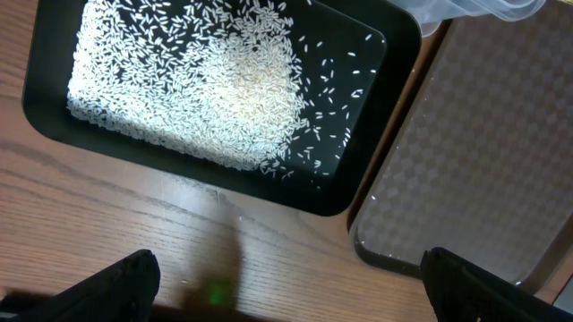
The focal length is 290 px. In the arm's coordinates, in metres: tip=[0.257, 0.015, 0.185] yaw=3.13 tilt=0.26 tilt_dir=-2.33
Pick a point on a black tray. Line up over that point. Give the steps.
Black tray: pixel (293, 191)
Going straight down, the gripper lands at: (252, 144)
Offset right in the image: about 0.040 m
Offset up in the image: about -0.051 m
Image right, in the arm's axes = (cos(yaw), sin(yaw)) = (cos(3.13), sin(3.13)) = (-1.000, 0.012)
Image up, in the arm's axes = (-sin(yaw), cos(yaw)) = (-0.012, -1.000)
Move = offset right * image right + offset up * image up = 0.040 * (-1.000, 0.012) + (-0.051) * (-0.012, -1.000) = (-0.039, 0.051) m
New position = tip + move = (0.257, 0.015) + (-0.039, 0.051) = (0.218, 0.066) m
Distance to move = sqrt((-0.039)^2 + 0.051^2) = 0.064 m
Lined up to begin with (within 0.02 m)? 0.064 >= 0.02, so no
